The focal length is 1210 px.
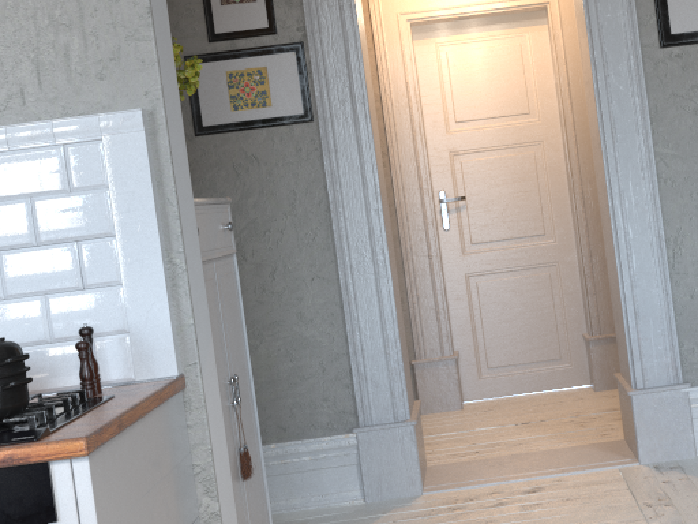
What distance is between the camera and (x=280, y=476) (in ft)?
16.7

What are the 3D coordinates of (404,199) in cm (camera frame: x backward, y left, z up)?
(-679, -31, 35)

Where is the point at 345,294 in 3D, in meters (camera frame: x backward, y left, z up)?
(-5.01, 0.01, -0.13)

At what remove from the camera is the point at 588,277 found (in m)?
6.72

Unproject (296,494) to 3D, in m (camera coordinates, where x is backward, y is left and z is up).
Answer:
(-5.09, 0.21, -0.96)

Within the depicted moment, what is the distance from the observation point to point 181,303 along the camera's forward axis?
10.1 feet

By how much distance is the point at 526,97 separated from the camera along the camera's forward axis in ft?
22.5

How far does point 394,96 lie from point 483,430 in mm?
1939

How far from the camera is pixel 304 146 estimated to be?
198 inches

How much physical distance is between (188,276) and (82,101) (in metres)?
0.50

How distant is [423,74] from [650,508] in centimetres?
336

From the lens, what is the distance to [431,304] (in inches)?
268

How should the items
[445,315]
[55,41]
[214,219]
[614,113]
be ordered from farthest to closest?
[445,315], [614,113], [214,219], [55,41]

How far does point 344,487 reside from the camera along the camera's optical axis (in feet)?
16.6

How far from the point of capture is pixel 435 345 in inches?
268

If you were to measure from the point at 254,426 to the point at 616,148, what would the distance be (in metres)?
1.97

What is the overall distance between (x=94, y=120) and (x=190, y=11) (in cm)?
211

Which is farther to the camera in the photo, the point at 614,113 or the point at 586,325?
the point at 586,325

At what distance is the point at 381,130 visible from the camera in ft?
22.2

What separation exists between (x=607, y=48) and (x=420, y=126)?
2.04 m

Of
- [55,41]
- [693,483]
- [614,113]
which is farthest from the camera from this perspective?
[614,113]

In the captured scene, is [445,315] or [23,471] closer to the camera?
[23,471]

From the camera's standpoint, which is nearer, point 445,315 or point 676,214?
point 676,214
